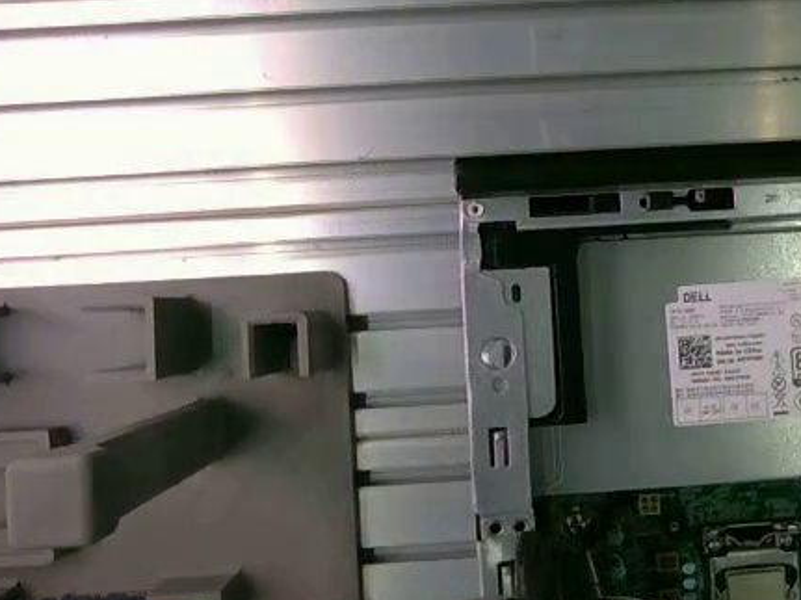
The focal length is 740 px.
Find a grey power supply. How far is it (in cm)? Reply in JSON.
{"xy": [761, 378], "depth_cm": 22.5}
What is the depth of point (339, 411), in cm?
37.2
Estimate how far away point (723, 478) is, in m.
0.224
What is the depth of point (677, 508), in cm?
36.3
